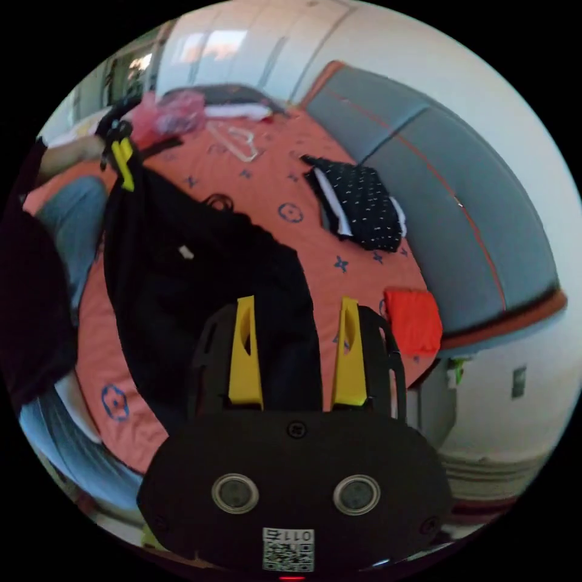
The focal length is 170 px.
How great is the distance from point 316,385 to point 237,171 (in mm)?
598

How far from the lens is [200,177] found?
1.212 ft

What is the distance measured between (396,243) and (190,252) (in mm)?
568

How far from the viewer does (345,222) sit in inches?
16.68

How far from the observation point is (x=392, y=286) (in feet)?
1.611

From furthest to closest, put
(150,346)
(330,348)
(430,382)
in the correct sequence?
(430,382)
(330,348)
(150,346)

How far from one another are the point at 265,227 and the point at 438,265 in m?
0.669

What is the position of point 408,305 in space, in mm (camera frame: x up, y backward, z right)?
(-28, -452, 359)

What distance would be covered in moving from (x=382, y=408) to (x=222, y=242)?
344mm

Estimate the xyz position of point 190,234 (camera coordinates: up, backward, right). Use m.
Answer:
(0.122, -0.288, -0.202)

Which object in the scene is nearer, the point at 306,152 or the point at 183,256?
the point at 183,256

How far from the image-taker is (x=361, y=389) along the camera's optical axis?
0.200 feet

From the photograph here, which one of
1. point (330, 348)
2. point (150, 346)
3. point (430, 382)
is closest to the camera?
point (150, 346)

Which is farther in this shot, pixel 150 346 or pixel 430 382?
pixel 430 382

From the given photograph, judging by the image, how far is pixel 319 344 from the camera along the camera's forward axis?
34.7 cm

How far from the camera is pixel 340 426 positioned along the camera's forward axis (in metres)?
0.044

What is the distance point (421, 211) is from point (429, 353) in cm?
56.0

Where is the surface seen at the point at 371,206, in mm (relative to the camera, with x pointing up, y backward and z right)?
(265, -429, 234)

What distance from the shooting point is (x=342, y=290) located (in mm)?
415

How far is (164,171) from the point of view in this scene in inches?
13.21

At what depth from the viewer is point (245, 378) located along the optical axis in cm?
6.5

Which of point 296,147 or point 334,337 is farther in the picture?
point 296,147

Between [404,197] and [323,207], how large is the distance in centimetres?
45.7
